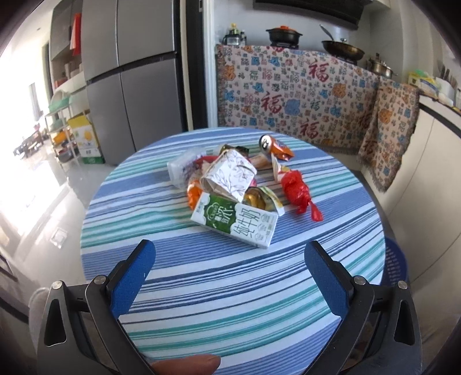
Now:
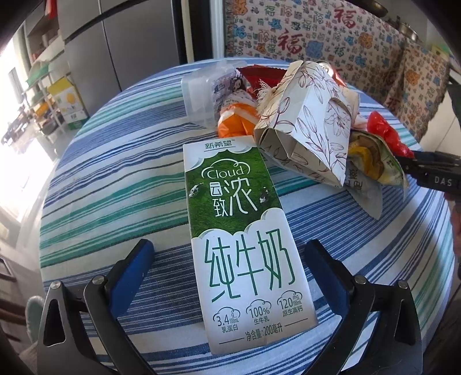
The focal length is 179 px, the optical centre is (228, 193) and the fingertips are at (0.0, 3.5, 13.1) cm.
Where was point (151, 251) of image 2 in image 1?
[152, 252]
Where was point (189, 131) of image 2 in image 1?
[171, 190]
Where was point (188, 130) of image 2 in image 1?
[171, 189]
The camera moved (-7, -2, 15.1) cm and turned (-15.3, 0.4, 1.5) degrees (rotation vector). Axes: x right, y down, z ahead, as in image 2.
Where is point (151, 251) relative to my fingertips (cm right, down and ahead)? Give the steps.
In image 1: (152, 252)
Lens distortion: too large to triangulate
Depth by eye ≈ 11.2 cm
Right of the camera ≈ -5.3 cm
Down from the camera ≈ 4.1 cm
Offset = (right, down, depth) - fingertips = (-5.3, 4.1, 11.2) - (0.0, 3.5, 13.1) = (-5.3, 0.6, -1.9) cm
If I closed now, would that point be between the fingertips? no
